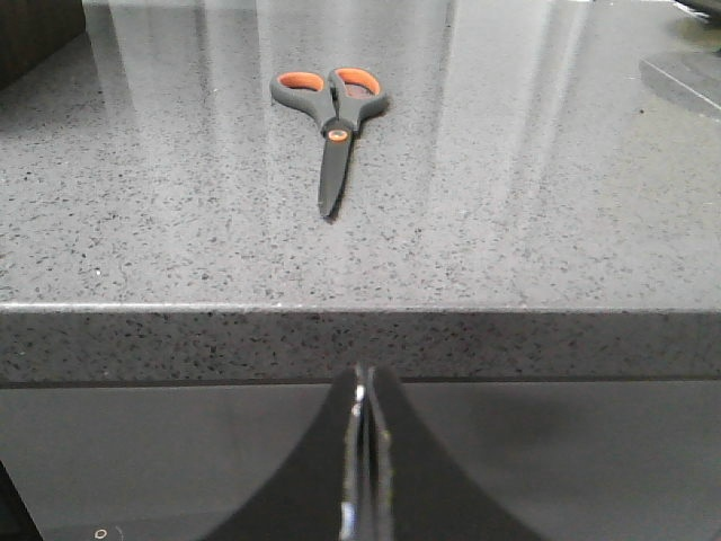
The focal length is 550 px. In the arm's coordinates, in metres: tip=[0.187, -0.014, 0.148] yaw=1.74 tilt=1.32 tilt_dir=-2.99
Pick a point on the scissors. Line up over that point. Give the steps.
Scissors: pixel (341, 100)
Going straight down, the gripper lands at: (365, 526)
Gap right in the image ≈ -0.008 m
Gap up in the image ≈ 0.279 m
Image right, in the arm's axes = (cos(yaw), sin(yaw)) = (cos(1.74), sin(1.74)) = (-0.168, 0.986)
Image up, in the arm's axes = (-sin(yaw), cos(yaw)) = (-0.986, -0.168)
Move = gap right · image right + gap up · image up = -0.008 · (-0.168, 0.986) + 0.279 · (-0.986, -0.168) = (-0.274, -0.055) m
Target = tip + move = (0.187, -0.014) + (-0.274, -0.055) = (-0.087, -0.069) m
Length of the move = √((-0.274)² + (-0.055)²) = 0.279 m
Lined up already (within 0.02 m)? 0.279 ≥ 0.02, so no
